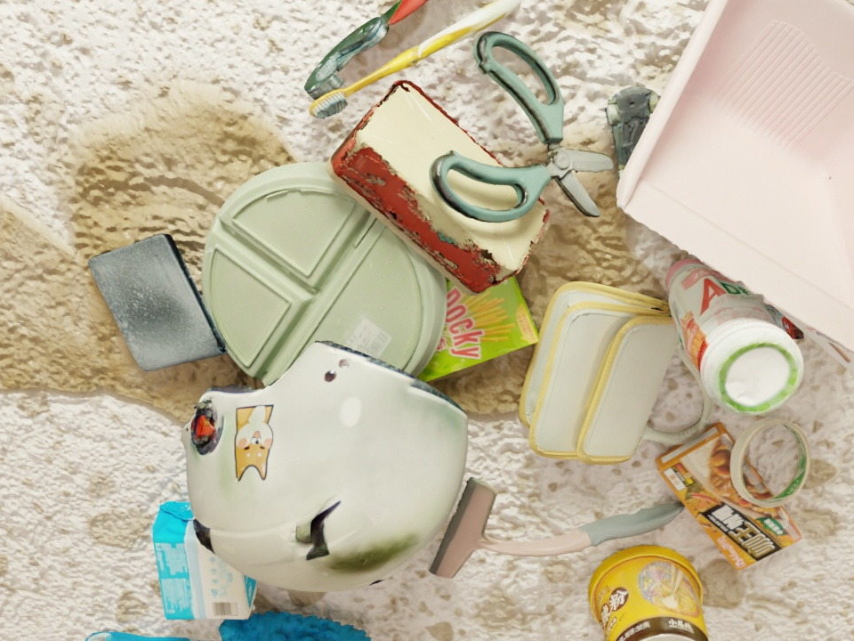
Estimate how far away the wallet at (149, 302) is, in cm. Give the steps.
Opposite edges: (127, 245), (184, 363)
Actual size ≈ 11.8 cm
Size in the image = sqrt((184 - 127)^2 + (363 - 245)^2) = 131 px
Focal length ≈ 820 px
Distance from the camera = focal length * actual size / size in the image = 820 * 11.8 / 131 = 73.9 cm
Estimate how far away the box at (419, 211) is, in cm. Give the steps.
Opposite edges: (360, 120), (524, 264)
Actual size ≈ 17.5 cm
Size in the image = sqrt((524 - 360)^2 + (264 - 120)^2) = 218 px
Distance from the camera = focal length * actual size / size in the image = 820 * 17.5 / 218 = 65.8 cm
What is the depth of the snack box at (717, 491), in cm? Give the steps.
Opposite edges: (687, 442), (770, 555)
Actual size ≈ 14.0 cm
Size in the image = sqrt((770 - 687)^2 + (555 - 442)^2) = 140 px
Distance from the camera = focal length * actual size / size in the image = 820 * 14.0 / 140 = 82.0 cm
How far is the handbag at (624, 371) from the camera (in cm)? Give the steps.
Opposite edges: (519, 404), (712, 404)
Actual size ≈ 17.7 cm
Size in the image = 712 - 519 = 193 px
Distance from the camera = focal length * actual size / size in the image = 820 * 17.7 / 193 = 75.2 cm
